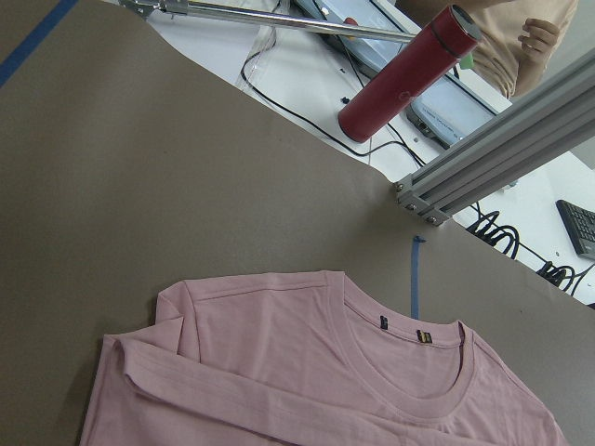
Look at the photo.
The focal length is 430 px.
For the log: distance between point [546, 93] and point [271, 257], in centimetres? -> 27.4 centimetres
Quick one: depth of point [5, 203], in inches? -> 10.6 inches
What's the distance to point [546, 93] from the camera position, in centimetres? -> 36.9 centimetres
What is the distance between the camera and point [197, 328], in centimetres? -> 30.0 centimetres
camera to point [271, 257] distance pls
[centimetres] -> 36.5 centimetres
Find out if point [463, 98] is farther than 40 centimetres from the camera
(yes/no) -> yes
